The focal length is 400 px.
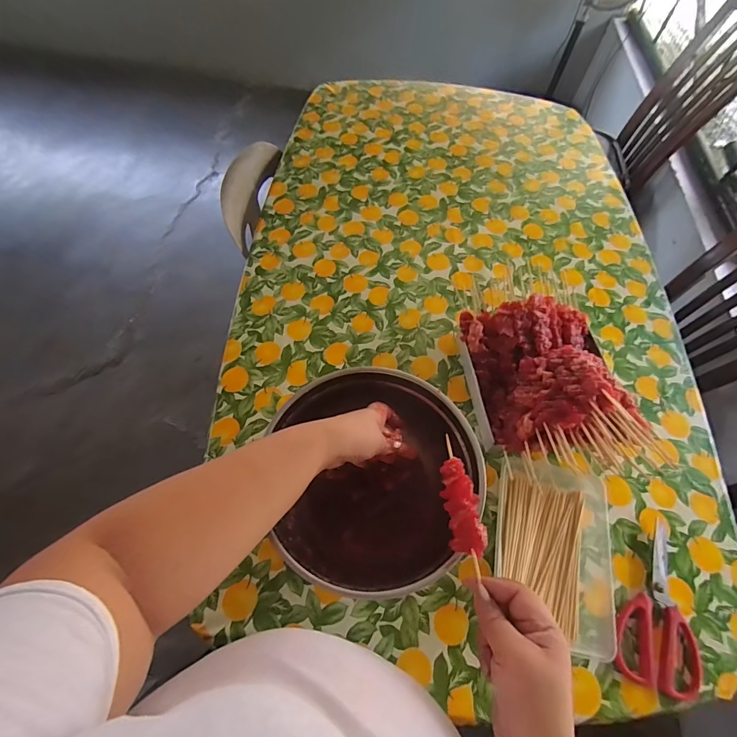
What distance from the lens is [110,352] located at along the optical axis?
4.802ft

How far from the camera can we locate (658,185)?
142.7 cm

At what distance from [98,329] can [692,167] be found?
2309mm

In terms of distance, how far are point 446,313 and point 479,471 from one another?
1.225 ft

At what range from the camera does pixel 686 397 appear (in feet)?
2.349

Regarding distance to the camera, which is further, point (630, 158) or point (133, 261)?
point (133, 261)

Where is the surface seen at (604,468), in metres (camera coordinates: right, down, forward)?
(0.381, 0.161, 0.644)

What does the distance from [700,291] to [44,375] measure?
202.9cm

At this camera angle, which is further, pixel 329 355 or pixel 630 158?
pixel 630 158

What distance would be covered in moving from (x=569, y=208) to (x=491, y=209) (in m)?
0.192

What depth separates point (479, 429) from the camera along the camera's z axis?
2.183ft

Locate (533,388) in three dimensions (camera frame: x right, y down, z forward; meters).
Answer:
(0.247, 0.030, 0.595)

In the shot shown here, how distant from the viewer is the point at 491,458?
2.102 feet

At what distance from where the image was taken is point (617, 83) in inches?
70.32

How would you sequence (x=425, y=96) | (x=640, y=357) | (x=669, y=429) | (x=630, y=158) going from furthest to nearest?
(x=630, y=158) → (x=425, y=96) → (x=640, y=357) → (x=669, y=429)

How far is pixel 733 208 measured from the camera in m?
1.262

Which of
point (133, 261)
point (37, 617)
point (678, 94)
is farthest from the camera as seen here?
point (133, 261)

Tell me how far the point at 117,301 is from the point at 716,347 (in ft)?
6.997

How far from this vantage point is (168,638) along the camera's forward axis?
0.517 meters

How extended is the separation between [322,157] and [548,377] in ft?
2.528

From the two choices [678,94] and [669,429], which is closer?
[669,429]

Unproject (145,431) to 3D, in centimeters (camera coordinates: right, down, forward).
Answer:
(-75.3, 21.3, 135.0)

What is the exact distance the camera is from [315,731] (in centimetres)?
19.7
